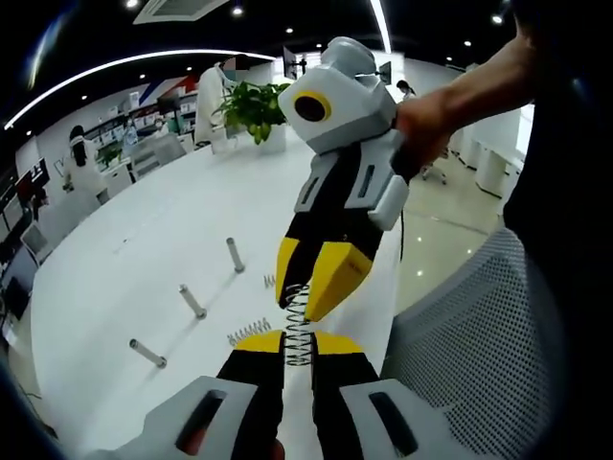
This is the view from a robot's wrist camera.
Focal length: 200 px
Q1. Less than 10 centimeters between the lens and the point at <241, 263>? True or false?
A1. false

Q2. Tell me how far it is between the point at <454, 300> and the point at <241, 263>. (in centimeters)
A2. 28

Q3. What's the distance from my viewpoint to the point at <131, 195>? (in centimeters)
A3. 64

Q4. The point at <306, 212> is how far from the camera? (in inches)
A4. 6

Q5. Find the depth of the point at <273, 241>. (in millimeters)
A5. 346

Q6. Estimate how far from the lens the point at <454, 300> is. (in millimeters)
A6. 145

